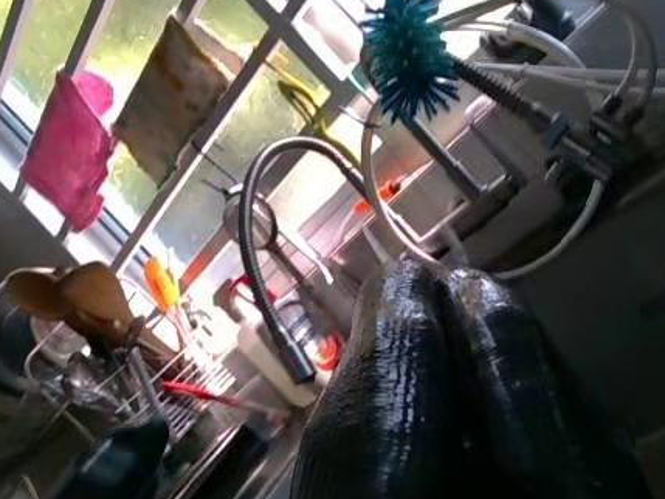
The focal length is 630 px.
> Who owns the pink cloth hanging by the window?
I can't tell from the photo who owns it.
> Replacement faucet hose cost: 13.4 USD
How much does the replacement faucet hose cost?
13.4 USD
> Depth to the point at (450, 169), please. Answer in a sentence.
It's about 60.0 cm away.
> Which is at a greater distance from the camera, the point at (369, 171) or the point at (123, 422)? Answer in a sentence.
The more distant is the point at (123, 422).
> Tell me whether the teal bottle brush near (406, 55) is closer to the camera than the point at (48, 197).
Yep
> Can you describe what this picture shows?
It shows a tilted view of a kitchen sink area by a bright barred window, with a curved flexible faucet, hanging cloths, a teal bristled brush, a rack of utensils, and dark gripper fingers in the foreground.
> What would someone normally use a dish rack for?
It is normally used for holding washed dishes and utensils while they drain and dry.
